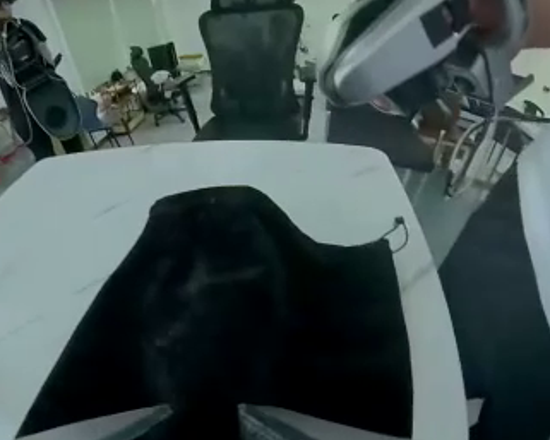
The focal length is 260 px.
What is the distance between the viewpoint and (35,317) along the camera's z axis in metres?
0.166

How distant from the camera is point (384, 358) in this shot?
16.0 centimetres

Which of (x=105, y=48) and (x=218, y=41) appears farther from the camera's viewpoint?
(x=105, y=48)

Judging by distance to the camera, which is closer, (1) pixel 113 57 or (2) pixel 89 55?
(2) pixel 89 55

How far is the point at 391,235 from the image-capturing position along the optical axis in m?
0.275

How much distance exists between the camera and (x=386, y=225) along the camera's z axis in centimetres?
28.7

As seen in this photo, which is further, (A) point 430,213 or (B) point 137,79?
(B) point 137,79

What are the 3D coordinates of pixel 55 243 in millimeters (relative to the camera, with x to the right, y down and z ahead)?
(-264, 17, 244)

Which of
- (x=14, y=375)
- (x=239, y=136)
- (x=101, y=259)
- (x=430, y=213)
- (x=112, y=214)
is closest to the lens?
(x=14, y=375)

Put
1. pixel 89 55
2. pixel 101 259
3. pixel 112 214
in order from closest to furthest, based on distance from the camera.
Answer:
1. pixel 101 259
2. pixel 112 214
3. pixel 89 55

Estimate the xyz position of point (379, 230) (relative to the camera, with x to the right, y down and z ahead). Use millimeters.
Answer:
(111, 8, 279)

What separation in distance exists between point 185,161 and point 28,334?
12.45 inches

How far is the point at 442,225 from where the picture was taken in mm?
1624

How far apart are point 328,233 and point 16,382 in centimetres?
32.5

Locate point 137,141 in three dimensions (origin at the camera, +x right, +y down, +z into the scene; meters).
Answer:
(-1.611, -1.036, 2.904)

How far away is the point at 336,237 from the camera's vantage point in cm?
26.6

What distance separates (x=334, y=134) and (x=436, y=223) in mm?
906

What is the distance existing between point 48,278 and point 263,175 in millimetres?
292

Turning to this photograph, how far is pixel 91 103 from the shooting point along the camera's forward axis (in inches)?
105.88

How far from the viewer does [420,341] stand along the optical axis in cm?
18.6

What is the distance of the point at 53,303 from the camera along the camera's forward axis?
0.592 feet

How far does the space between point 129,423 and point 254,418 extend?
49 millimetres

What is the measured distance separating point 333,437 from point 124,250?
253 mm
